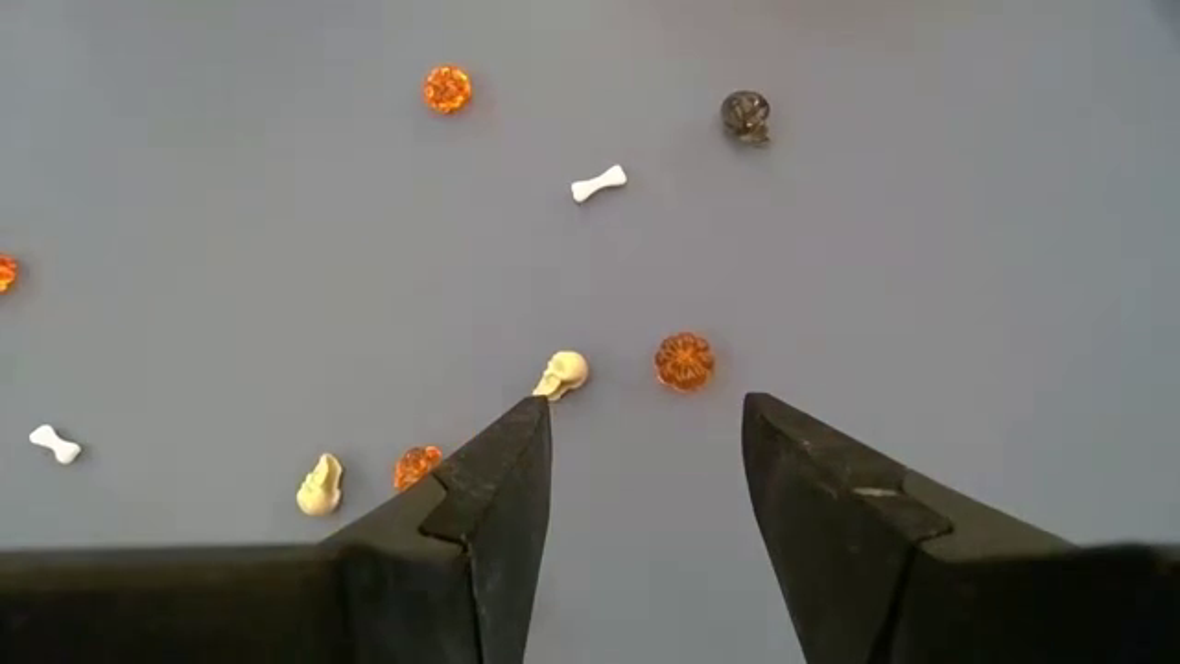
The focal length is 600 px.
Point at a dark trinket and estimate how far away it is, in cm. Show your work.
Position in the image: (745, 115)
Opposite edges: (745, 91), (745, 142)
Apparent size = 142 - 91 = 51 px
Actual size ≈ 2.2 cm
Distance from the camera = focal length × actual size / apparent size = 600 × 2.2 / 51 = 25.9 cm
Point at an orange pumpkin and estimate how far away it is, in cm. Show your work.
Position in the image: (684, 360)
Opposite edges: (655, 361), (714, 361)
Apparent size = 714 - 655 = 59 px
Actual size ≈ 2.3 cm
Distance from the camera = focal length × actual size / apparent size = 600 × 2.3 / 59 = 23.4 cm
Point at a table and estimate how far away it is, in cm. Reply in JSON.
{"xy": [959, 240], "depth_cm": 23.7}
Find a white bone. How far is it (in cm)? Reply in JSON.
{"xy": [598, 183], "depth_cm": 26.8}
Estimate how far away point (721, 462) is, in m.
0.228
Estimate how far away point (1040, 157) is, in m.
0.241
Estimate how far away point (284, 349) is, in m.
0.276
